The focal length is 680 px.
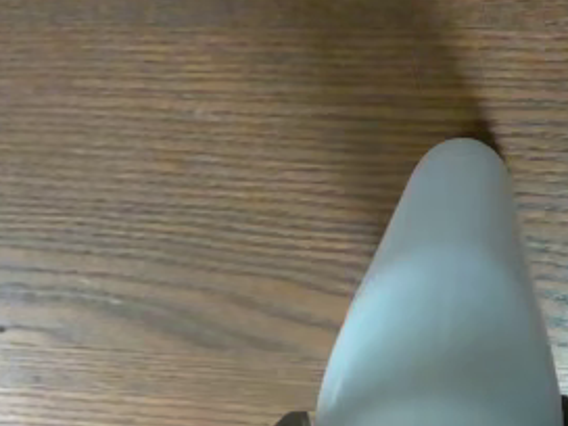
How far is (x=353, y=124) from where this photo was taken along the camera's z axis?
0.554ft

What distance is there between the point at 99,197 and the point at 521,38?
11.8cm

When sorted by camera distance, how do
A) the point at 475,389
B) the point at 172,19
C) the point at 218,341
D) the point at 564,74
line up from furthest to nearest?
the point at 218,341
the point at 172,19
the point at 564,74
the point at 475,389

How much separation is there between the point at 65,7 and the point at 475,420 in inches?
5.88

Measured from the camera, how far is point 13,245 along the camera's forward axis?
8.04 inches

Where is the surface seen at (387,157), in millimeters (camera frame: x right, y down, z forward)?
(26, -14, 169)

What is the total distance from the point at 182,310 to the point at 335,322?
43 millimetres

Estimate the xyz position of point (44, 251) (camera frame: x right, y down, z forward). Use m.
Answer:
(-0.065, 0.011, 0.202)

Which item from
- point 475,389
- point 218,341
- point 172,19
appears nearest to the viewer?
point 475,389

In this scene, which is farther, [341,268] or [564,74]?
[341,268]

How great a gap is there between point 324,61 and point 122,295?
8.7 cm

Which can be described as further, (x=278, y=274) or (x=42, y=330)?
(x=42, y=330)

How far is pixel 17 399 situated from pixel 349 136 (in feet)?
0.425

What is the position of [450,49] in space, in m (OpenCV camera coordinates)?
(0.040, -0.039, 0.158)

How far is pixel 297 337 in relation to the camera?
189 millimetres

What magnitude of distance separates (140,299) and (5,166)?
2.00 inches

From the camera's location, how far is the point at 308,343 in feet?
0.619

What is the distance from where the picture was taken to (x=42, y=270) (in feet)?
0.670

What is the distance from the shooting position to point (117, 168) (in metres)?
0.189

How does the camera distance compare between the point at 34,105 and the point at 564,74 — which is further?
the point at 34,105

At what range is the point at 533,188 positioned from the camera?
16.1cm

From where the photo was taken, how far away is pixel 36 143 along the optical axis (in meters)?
0.194

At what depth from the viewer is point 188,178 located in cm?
18.5
